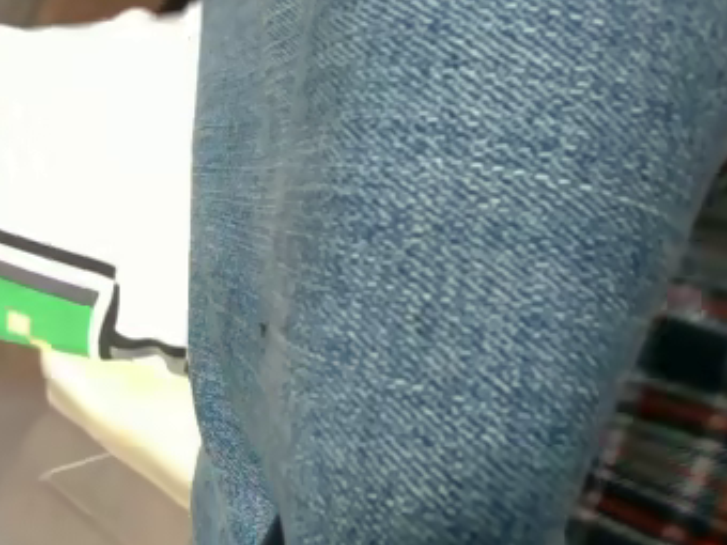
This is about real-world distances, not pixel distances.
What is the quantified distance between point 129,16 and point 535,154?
0.932 feet

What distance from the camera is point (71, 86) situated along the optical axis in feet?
0.973

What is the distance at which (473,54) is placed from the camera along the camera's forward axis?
65mm

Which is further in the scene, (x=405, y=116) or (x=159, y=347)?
(x=159, y=347)

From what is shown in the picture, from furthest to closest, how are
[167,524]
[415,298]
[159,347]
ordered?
1. [167,524]
2. [159,347]
3. [415,298]

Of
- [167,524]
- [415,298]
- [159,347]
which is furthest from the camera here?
[167,524]

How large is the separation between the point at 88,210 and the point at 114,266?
0.086 ft

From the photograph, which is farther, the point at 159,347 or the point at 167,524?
the point at 167,524

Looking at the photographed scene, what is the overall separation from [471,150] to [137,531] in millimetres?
277

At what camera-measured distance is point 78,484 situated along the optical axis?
1.016 feet

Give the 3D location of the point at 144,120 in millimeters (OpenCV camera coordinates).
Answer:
(-88, -61, 286)

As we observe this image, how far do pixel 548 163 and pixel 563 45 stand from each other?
0.035 ft

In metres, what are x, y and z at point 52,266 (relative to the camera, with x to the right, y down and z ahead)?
(-0.128, -0.003, 0.294)

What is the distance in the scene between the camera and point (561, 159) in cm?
6.3

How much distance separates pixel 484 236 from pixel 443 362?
1.2 centimetres

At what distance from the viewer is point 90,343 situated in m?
0.288

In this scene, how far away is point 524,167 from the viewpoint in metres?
0.063

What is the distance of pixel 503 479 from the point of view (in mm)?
64

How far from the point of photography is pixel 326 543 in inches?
2.71

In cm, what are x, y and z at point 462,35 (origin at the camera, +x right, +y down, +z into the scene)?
(0.9, -2.2, 6.5)

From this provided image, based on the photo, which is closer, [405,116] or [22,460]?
[405,116]

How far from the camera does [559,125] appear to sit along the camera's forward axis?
63mm

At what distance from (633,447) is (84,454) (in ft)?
0.813
